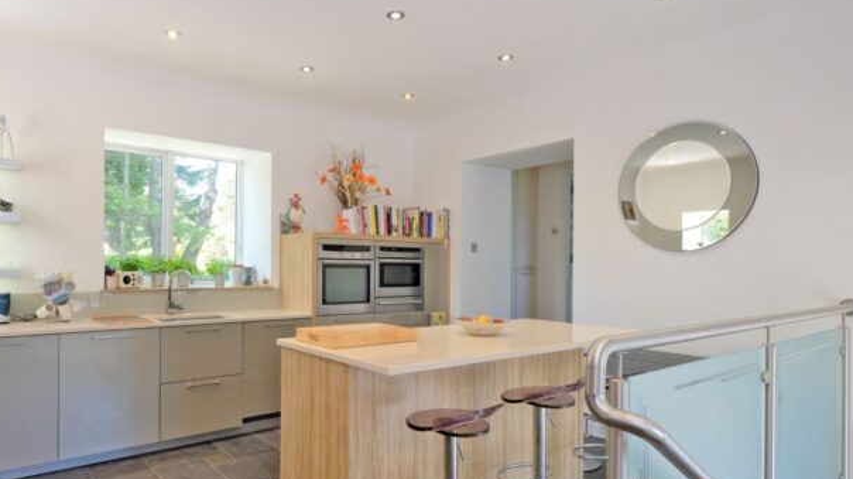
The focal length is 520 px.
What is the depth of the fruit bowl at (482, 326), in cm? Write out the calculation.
Endpoints: (460, 325), (505, 325)
Real size ≈ 23.1 cm
Apparent size = 505 - 460 = 45 px
Depth = focal length · real size / apparent size = 520 · 23.1 / 45 = 266.9 cm
